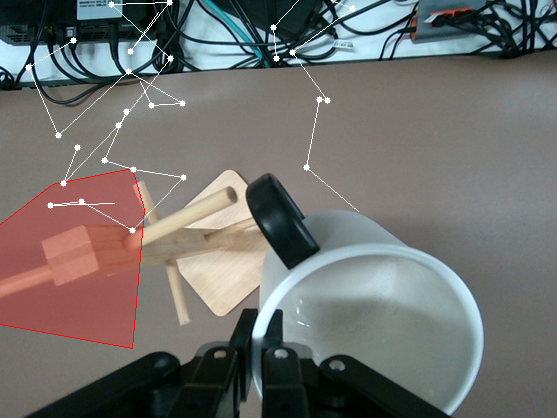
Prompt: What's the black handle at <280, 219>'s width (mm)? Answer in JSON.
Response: {"value_mm": 16}

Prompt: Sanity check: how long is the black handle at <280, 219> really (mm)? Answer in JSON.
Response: {"value_mm": 36}

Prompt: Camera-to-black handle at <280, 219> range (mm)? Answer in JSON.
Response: {"value_mm": 123}

